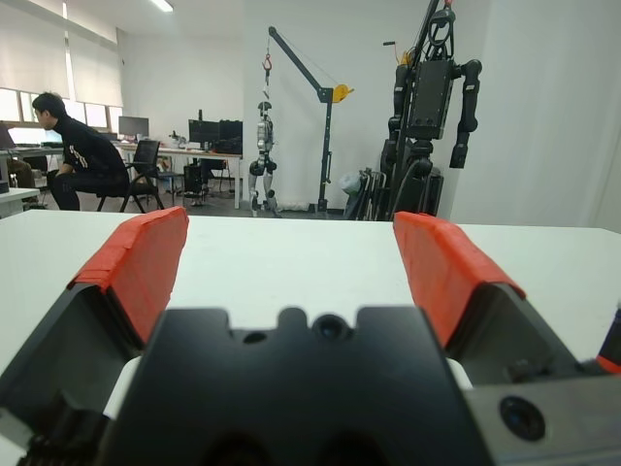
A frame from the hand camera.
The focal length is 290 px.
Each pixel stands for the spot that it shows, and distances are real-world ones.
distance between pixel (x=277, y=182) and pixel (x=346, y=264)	10.8 feet.
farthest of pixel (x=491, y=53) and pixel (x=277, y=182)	Pixel (x=277, y=182).
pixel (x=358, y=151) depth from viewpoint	11.3 feet.
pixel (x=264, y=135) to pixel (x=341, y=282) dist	10.8 feet.
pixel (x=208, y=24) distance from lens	13.3 feet.
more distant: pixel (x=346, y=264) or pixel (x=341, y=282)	Pixel (x=346, y=264).
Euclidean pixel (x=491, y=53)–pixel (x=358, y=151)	4.9 feet.
